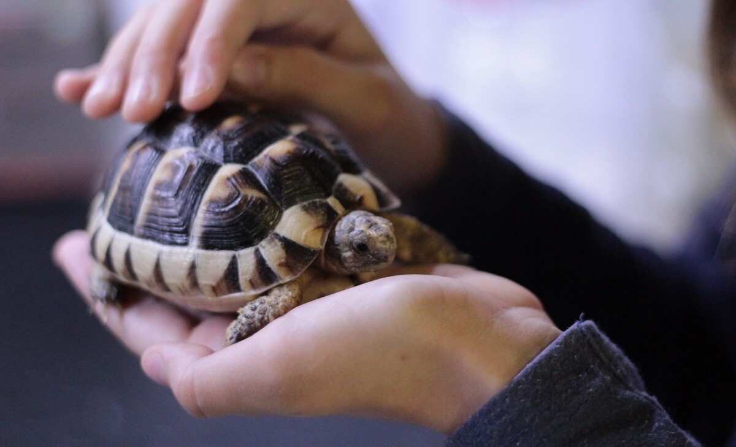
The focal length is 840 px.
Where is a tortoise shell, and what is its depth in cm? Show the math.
Location: (224, 204)
Edges: (89, 233), (370, 173)
Apparent size = sqrt((370 - 89)**2 + (233 - 173)**2) = 287 px
Physical size ~ 10.0 cm
Distance from the camera = focal length * physical size / apparent size = 840 * 10.0 / 287 = 29.3 cm
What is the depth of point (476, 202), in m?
0.395
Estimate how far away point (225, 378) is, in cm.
23.6
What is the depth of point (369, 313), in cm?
23.6
